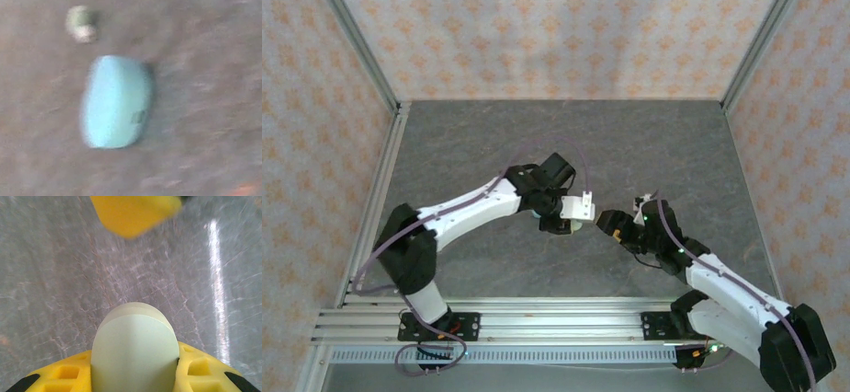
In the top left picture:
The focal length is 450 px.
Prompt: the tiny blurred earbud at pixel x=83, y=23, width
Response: about 0.9in

